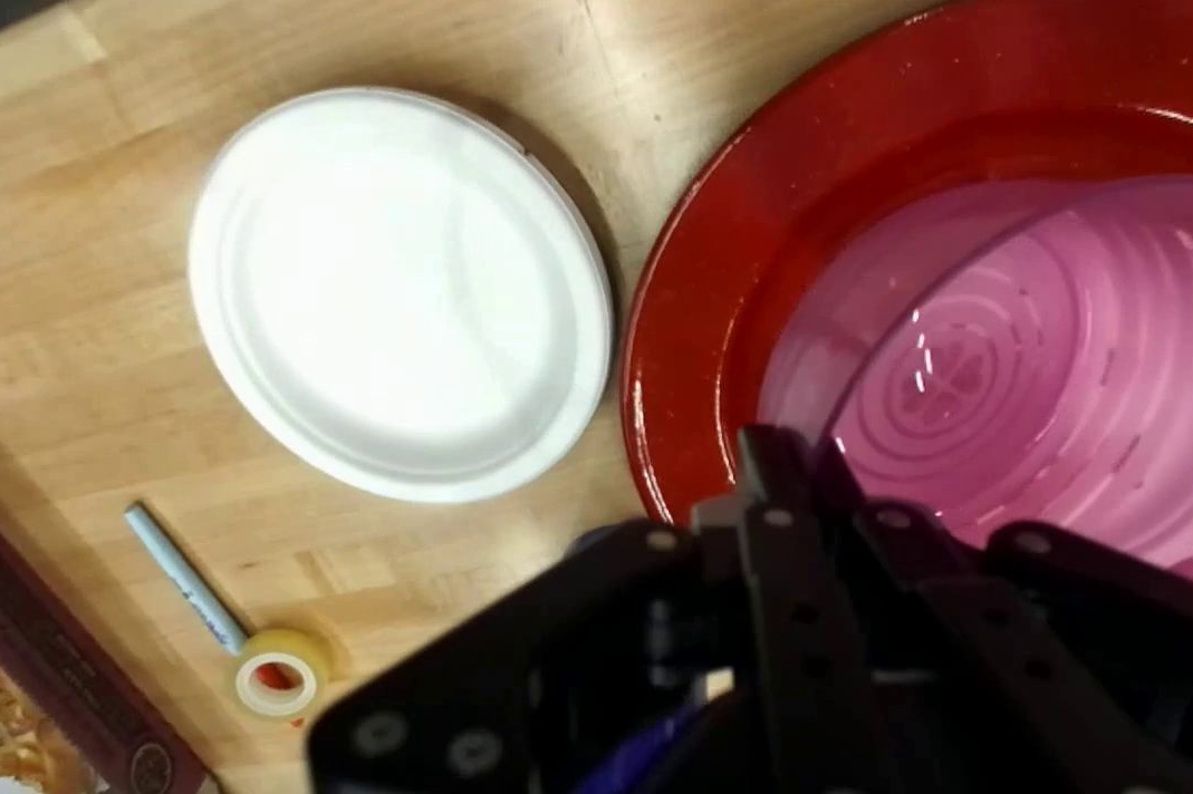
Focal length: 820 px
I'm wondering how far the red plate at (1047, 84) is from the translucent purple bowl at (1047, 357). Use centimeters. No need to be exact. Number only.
8

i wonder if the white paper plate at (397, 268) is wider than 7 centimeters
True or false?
true

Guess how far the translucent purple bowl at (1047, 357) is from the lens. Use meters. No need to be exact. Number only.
0.21

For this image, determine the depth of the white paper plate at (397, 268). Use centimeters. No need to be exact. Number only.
29

